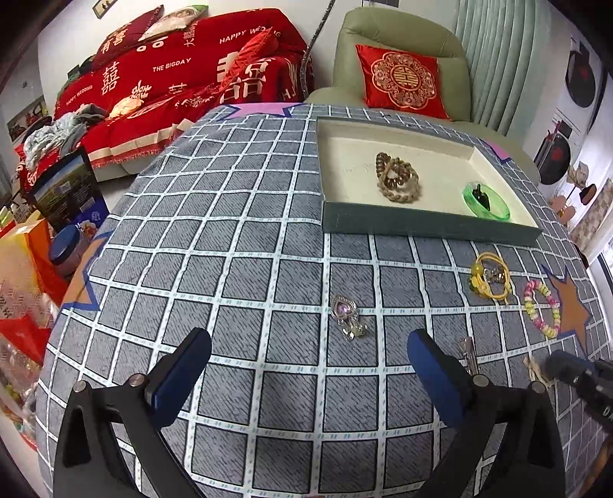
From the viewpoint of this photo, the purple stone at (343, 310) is 161 millimetres away.
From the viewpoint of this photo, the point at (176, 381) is 68 millimetres away.
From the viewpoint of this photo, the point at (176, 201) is 227 millimetres away.
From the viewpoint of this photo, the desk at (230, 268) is 179 millimetres away.
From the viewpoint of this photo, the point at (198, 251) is 187 millimetres away.
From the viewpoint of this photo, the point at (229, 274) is 177 millimetres away.
